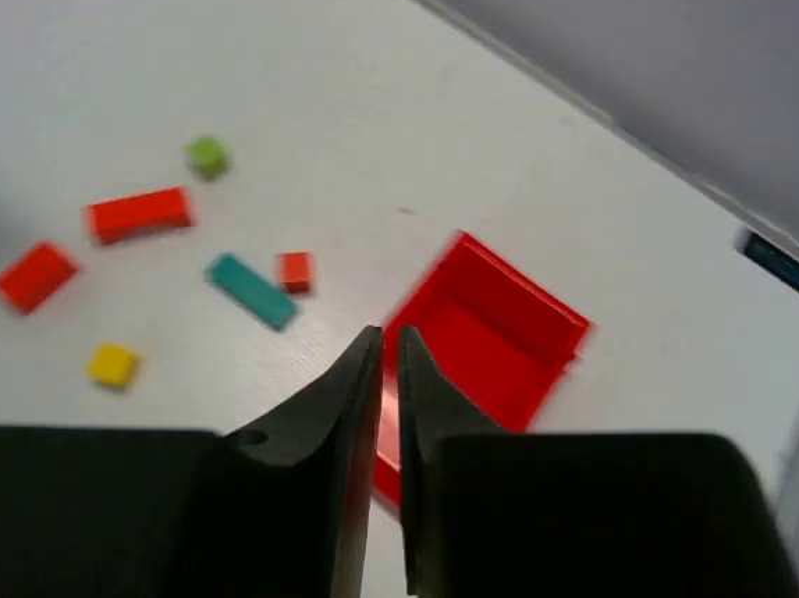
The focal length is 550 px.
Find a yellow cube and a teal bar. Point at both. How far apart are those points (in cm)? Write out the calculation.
Yellow cube: at (112, 367), depth ≈ 38.1 cm
Teal bar: at (228, 274), depth ≈ 43.1 cm
Gap in the image plane ≈ 9.4 cm
Depth gap = 43.1 - 38.1 = 5.0 cm
Distance = √(gap in the image plane² + depth gap²) = √(9.4² + 5.0²) = 10.6 cm
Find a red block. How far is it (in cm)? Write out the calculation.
Position in the image: (43, 270)
Edge pixels: (19, 260), (49, 293)
Size in pixels = √((49 - 19)² + (293 - 260)²) = 45 px
True size ≈ 3.1 cm
Distance from the camera = focal length × true size / size in pixels = 550 × 3.1 / 45 = 37.9 cm
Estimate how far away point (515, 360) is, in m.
0.446
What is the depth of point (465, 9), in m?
0.609
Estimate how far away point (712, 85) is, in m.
0.509
